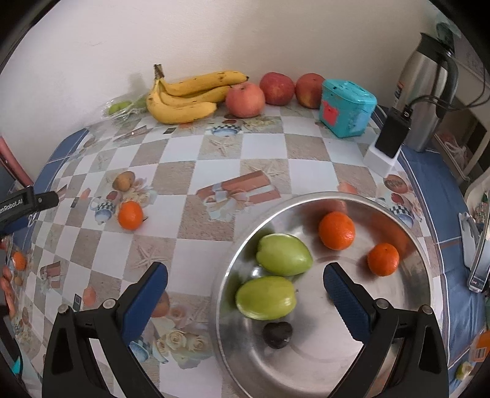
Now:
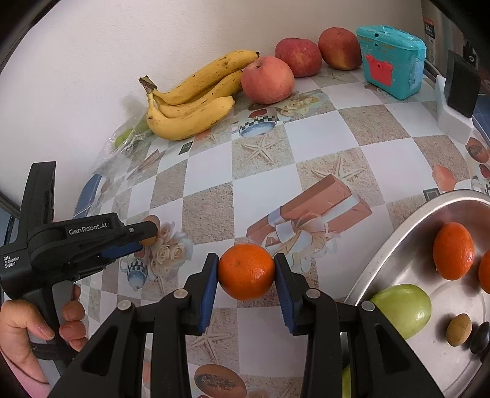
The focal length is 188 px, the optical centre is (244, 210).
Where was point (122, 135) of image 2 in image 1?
[118, 104]
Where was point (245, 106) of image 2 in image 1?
[223, 113]
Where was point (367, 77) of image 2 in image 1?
[320, 116]
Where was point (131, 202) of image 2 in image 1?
[113, 159]
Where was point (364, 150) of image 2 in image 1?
[290, 161]
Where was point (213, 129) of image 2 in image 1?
[194, 123]
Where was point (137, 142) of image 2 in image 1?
[131, 114]
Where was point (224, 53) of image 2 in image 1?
[223, 68]
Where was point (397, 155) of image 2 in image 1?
[313, 170]
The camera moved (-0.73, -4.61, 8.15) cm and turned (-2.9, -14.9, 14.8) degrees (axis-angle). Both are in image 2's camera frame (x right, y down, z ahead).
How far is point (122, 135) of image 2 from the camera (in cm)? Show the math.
Same point in image 1: (118, 104)
Lens distortion: too large to triangulate
Depth ≈ 37.8 cm
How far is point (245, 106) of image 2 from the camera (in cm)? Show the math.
Same point in image 1: (223, 113)
Lens distortion: too large to triangulate
Depth ≈ 25.1 cm
